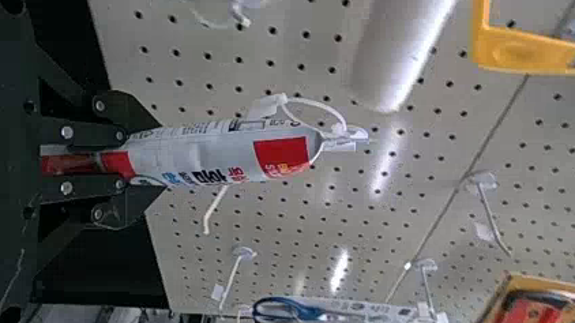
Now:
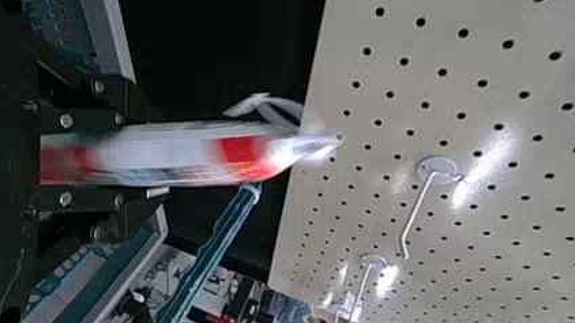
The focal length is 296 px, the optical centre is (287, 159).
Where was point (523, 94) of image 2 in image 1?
[268, 92]
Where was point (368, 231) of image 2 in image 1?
[224, 226]
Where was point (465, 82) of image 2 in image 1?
[227, 90]
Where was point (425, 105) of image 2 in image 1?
[211, 112]
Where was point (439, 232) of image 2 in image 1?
[275, 211]
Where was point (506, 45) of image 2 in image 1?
[238, 60]
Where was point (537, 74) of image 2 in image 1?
[268, 77]
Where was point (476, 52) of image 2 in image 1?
[223, 68]
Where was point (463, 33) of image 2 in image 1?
[209, 56]
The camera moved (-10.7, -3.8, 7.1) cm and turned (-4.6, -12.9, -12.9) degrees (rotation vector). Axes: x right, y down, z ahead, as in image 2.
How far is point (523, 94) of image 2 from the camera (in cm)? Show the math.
Match in image 1: (268, 92)
Lens distortion: small
With the camera's turn undone = (268, 92) rotated by (4.6, 12.9, 12.9) degrees = (354, 70)
Parallax in x = 354 - 523 = -169 px
Pixels from centre = 354 - 287 = 67 px
Depth = (focal length × move right - pixels from centre × move ahead) / parallax = (296 × (-10.7) - 67 × 7.1) / (-169) = (-3167.2 - 475.7) / (-169) = -3642.9 / (-169) = 21.6 cm
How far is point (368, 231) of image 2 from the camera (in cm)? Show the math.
Match in image 1: (224, 226)
Lens distortion: small
With the camera's turn undone = (224, 226) rotated by (4.6, 12.9, 12.9) degrees = (281, 192)
Parallax in x = 281 - 368 = -87 px
Pixels from centre = 281 - 287 = -6 px
Depth = (focal length × move right - pixels from centre × move ahead) / parallax = (296 × (-10.7) - (-6) × 7.1) / (-87) = (-3167.2 - (-42.6)) / (-87) = -3124.6 / (-87) = 35.9 cm
